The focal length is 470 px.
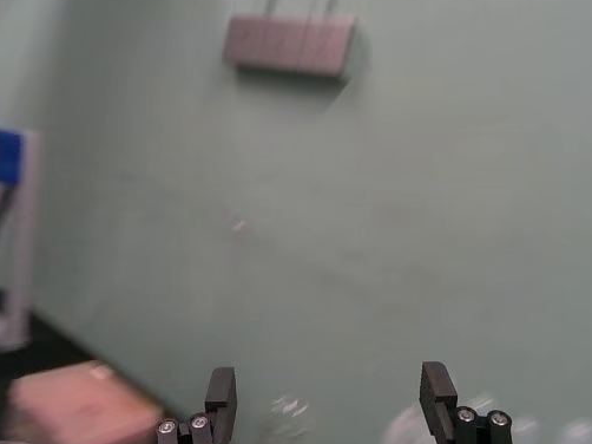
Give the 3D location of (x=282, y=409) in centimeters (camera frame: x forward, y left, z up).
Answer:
(34.1, 1.0, -13.7)

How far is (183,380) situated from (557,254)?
712mm

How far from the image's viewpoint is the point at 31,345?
2.065 ft

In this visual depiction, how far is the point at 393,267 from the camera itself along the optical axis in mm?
716

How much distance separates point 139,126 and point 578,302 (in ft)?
2.974

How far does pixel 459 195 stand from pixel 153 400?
49.8 centimetres

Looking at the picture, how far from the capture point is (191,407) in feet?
3.009

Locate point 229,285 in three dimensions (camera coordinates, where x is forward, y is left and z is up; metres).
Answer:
(0.883, 0.126, -0.119)

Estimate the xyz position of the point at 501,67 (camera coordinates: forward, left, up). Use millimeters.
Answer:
(647, -291, 218)

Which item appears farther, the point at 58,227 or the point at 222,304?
the point at 58,227

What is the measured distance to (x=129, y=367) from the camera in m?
1.020

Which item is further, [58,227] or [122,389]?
[58,227]

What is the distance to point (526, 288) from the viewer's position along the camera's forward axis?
2.022ft

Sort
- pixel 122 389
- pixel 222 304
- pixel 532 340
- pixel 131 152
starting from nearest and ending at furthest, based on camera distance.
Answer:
pixel 122 389
pixel 532 340
pixel 222 304
pixel 131 152

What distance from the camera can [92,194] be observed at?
112.2 cm

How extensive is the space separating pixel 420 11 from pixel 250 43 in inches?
12.14

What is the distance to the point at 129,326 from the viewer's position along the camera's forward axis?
1027mm

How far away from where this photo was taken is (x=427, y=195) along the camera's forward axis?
0.694 m

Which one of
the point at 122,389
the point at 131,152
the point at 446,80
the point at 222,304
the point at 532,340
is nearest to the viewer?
the point at 122,389

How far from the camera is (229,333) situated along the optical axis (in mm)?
877

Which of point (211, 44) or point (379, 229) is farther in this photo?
point (211, 44)

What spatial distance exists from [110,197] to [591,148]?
0.954 m

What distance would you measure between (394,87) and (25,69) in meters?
1.125
